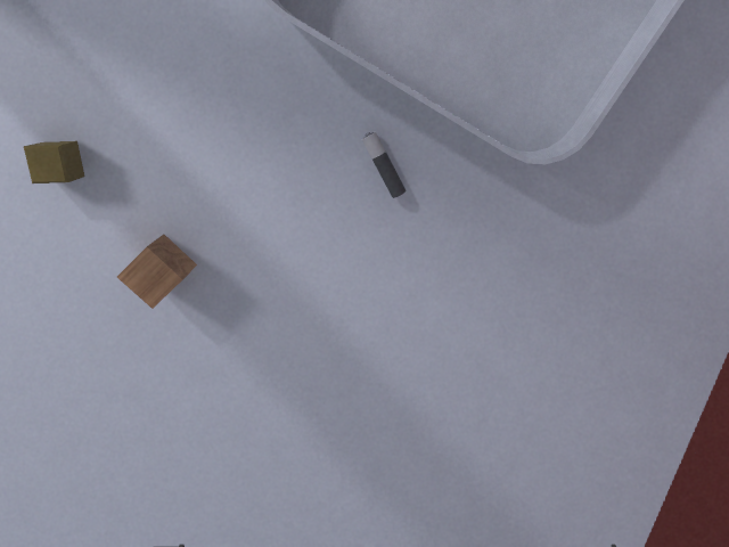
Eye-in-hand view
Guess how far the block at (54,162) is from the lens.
Roughly 37.9cm.
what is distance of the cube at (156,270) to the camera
Roughly 39.3cm.
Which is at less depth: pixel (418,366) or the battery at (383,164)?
The battery at (383,164).
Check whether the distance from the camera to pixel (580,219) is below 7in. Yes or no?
No.
